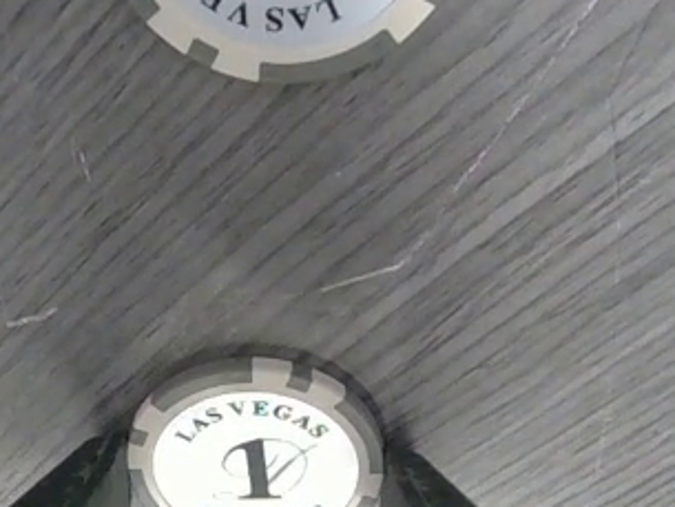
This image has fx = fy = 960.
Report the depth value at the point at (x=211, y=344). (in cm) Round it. about 14 cm
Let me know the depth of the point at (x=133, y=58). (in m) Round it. about 0.11 m
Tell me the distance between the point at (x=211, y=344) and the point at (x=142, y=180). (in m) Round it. about 0.03 m
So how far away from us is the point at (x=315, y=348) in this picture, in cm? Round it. about 14 cm
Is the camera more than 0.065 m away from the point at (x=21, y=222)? yes
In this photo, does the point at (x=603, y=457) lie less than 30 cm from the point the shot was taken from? yes
